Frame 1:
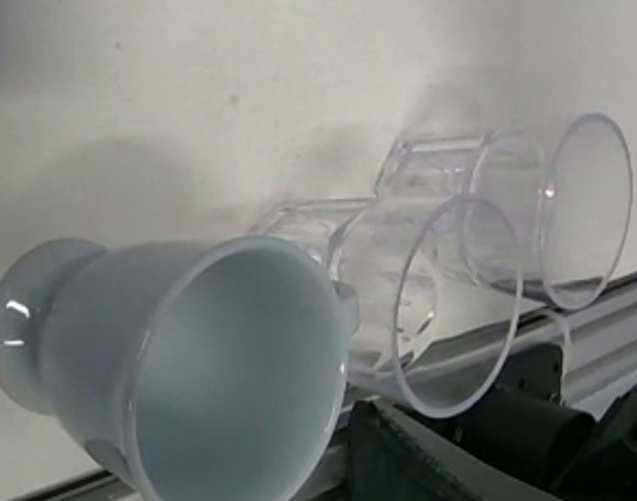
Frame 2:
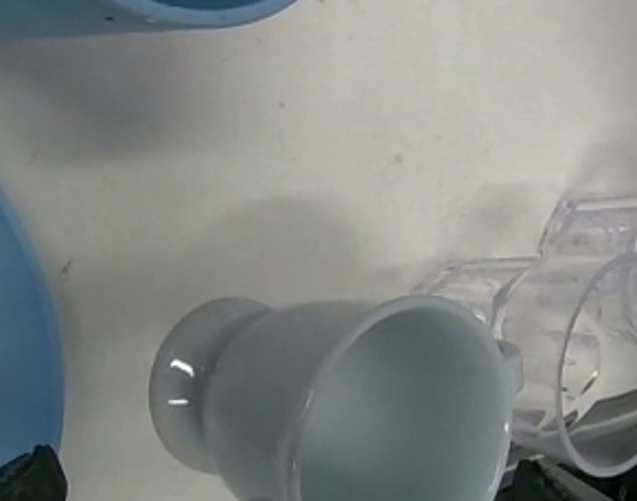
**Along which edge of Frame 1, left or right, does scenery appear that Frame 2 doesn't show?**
right

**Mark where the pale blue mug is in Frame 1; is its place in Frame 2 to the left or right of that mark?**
right

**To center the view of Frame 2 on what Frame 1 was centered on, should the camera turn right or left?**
right

